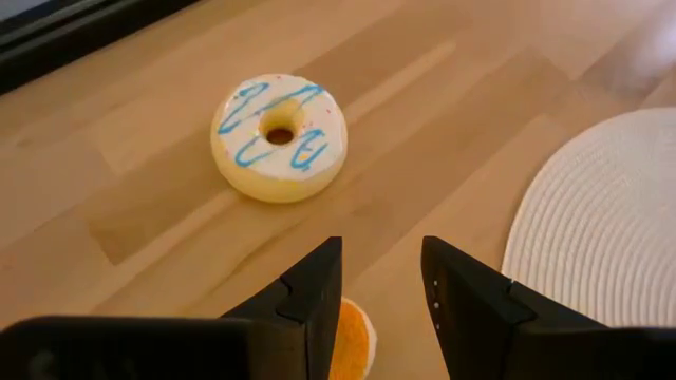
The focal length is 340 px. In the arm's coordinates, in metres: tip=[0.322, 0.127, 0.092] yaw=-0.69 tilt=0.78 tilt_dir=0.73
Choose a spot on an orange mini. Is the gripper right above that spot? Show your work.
Orange mini: at (354, 340)
Where the gripper would land: (335, 294)
Offset right in the image ≈ 0.008 m
Offset up in the image ≈ -0.024 m
Image right, in the arm's axes = (cos(yaw), sin(yaw)) = (cos(-0.69), sin(-0.69)) = (0.771, -0.637)
Image up, in the arm's axes = (-sin(yaw), cos(yaw)) = (0.637, 0.771)
Move = offset right * image right + offset up * image up = 0.008 * (0.771, -0.637) + (-0.024) * (0.637, 0.771) = (-0.009, -0.024) m
Target = tip + move = (0.322, 0.127) + (-0.009, -0.024) = (0.313, 0.103) m
Length of the move = sqrt((-0.009)^2 + (-0.024)^2) = 0.026 m
Lined up (within 0.02 m)? 0.026 >= 0.02, so no
